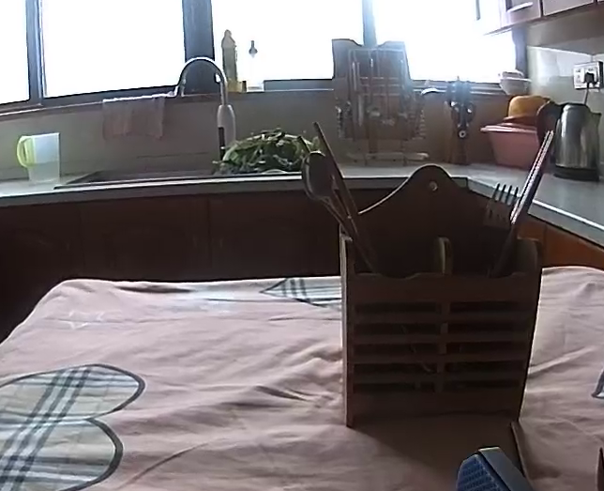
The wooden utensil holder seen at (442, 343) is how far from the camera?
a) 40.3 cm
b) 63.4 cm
a
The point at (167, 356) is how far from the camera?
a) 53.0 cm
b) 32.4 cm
a
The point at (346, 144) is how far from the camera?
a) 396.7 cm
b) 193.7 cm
b
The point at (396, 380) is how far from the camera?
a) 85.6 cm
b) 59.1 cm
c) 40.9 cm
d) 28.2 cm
c
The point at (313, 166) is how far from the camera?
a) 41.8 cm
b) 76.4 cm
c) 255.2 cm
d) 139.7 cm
a
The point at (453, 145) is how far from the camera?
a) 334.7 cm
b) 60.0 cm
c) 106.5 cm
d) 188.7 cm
d
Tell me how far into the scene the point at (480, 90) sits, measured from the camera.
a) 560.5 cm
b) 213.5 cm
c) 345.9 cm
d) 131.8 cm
b
